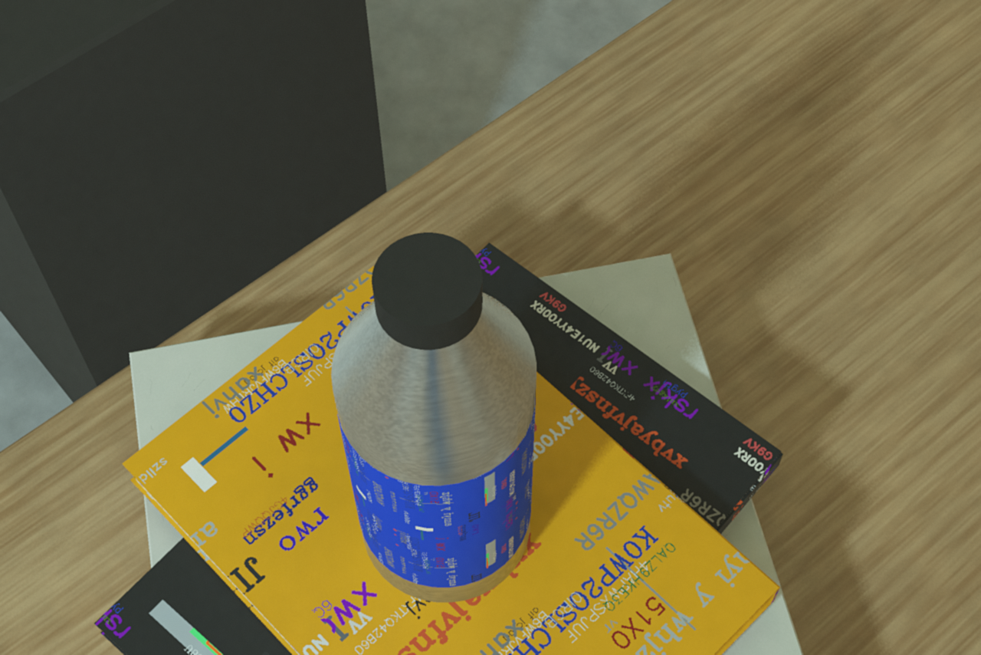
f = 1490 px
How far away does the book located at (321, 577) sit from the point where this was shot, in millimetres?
534 mm
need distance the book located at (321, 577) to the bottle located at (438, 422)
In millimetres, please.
136 mm
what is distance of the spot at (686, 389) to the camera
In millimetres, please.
590 mm
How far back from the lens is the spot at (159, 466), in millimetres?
557 mm
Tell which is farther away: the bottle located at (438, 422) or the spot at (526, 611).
the spot at (526, 611)
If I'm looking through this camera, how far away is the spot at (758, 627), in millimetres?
551 mm
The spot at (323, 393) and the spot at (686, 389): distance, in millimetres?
143 mm
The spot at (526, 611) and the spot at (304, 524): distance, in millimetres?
87 mm
